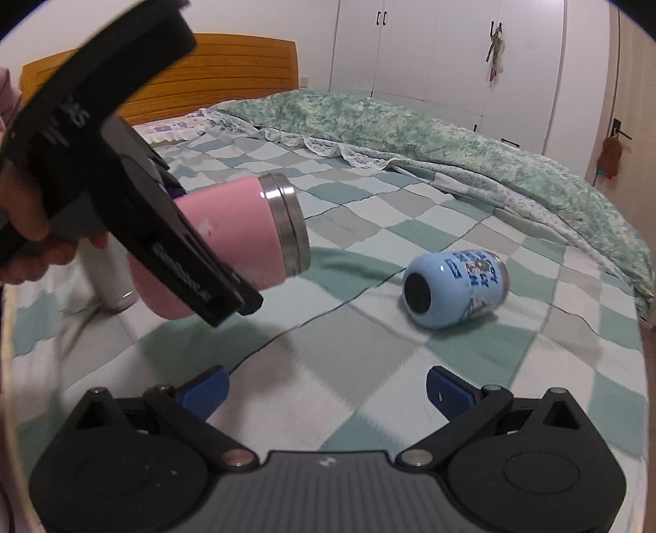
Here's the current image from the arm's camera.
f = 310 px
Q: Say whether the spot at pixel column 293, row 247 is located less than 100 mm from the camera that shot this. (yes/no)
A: No.
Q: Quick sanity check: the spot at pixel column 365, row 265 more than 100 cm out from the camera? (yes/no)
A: No.
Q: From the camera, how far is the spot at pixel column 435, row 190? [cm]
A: About 69.1 cm.
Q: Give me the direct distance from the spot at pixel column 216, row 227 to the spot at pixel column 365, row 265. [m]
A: About 0.257 m.
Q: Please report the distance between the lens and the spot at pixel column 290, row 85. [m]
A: About 1.776 m.
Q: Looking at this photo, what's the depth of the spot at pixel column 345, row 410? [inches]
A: About 9.2 in.
